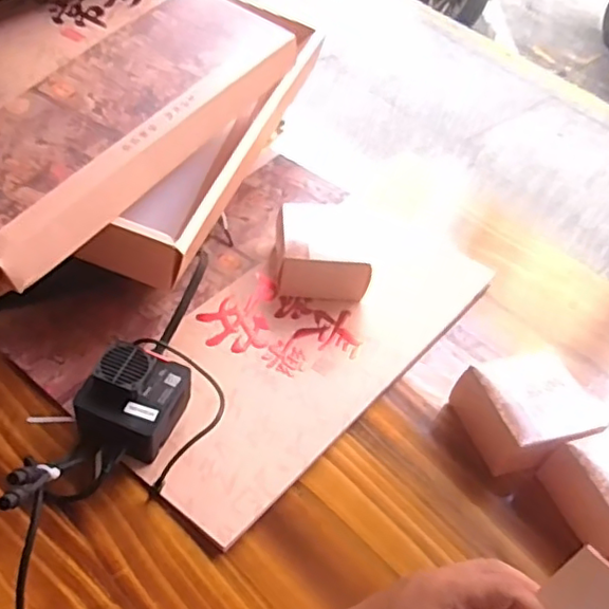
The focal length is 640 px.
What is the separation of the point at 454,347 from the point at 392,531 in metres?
0.229

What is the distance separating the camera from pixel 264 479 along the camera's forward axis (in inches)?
19.90

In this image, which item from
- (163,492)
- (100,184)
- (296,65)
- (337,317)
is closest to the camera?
(163,492)

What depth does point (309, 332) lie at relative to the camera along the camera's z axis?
0.640 meters

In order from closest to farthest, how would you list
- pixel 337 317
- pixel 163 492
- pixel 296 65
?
1. pixel 163 492
2. pixel 337 317
3. pixel 296 65

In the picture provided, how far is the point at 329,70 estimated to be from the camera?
272.3 cm

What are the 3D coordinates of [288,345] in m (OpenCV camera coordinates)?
(-0.018, 0.044, 0.624)

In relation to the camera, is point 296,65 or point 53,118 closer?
point 53,118

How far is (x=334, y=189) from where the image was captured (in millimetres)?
810

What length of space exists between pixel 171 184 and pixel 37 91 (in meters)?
0.144

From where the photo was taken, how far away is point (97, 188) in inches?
21.36

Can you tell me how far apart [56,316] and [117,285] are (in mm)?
68

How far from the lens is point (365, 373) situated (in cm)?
60.3

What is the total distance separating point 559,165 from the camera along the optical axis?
2.583 metres

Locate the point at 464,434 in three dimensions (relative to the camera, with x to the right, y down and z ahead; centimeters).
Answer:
(14.2, 12.1, 57.9)

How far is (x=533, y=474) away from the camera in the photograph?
0.560 m

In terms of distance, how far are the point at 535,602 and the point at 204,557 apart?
23.2cm

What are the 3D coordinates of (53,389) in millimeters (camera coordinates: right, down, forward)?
(-223, 77, 542)

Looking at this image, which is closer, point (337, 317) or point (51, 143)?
point (51, 143)

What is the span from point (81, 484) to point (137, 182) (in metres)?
0.265

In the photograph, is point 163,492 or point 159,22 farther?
point 159,22

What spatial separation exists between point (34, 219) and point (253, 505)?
28.5 cm

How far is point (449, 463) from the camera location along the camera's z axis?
0.563 meters
